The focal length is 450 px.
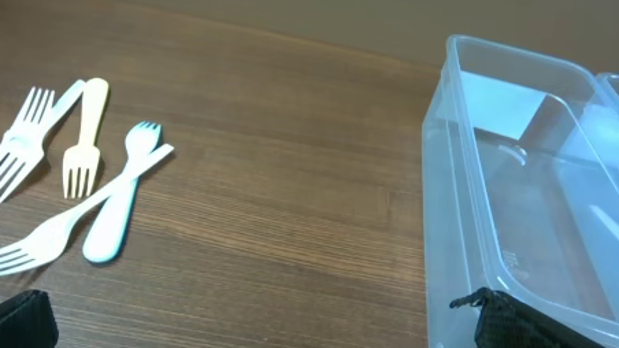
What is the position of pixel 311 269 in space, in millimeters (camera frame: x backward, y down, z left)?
(-308, 65, -1)

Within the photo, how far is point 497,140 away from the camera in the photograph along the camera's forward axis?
48.4 centimetres

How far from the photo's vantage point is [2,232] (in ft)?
0.891

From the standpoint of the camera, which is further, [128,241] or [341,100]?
[341,100]

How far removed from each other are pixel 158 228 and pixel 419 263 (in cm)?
19.0

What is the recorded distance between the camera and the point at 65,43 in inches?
18.38

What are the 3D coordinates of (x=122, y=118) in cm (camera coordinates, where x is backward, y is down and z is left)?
(-38.7, -5.0, 17.0)

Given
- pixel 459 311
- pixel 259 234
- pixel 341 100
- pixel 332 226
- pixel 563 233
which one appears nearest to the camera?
pixel 459 311

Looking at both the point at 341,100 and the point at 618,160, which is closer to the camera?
the point at 618,160

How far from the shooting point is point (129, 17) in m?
0.551

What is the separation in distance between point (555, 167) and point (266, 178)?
0.291m

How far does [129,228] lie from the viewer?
0.298 metres

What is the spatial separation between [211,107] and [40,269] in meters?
0.222

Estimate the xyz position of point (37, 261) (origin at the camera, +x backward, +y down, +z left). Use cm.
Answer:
(-26.2, 5.4, 16.8)

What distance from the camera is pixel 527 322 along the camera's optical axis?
83 millimetres

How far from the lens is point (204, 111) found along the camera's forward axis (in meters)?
0.424

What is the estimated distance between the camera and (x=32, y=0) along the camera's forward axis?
0.530 metres

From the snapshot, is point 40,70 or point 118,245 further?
point 40,70

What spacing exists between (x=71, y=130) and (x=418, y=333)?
31.1cm

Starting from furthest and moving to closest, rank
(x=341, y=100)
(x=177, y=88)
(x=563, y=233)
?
(x=341, y=100)
(x=177, y=88)
(x=563, y=233)

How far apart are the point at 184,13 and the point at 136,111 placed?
0.830 feet

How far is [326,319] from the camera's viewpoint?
281 mm

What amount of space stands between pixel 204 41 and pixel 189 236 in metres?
0.316
